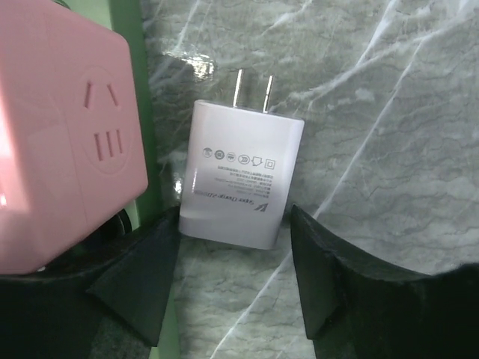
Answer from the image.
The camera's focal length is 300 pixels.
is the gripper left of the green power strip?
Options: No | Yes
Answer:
No
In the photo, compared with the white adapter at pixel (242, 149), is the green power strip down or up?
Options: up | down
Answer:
up
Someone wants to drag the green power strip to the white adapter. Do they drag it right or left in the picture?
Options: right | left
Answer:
right
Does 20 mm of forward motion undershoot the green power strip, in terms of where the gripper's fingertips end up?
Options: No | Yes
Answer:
Yes
